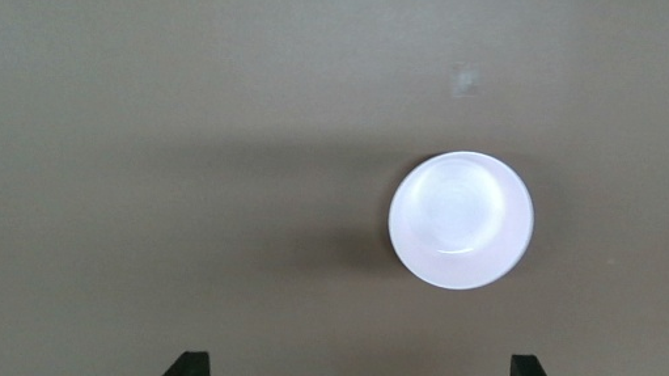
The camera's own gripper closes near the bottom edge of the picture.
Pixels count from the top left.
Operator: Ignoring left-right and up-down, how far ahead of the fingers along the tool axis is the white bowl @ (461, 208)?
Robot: Approx. 303 millimetres.
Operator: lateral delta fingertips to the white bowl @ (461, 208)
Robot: 71 millimetres to the right.
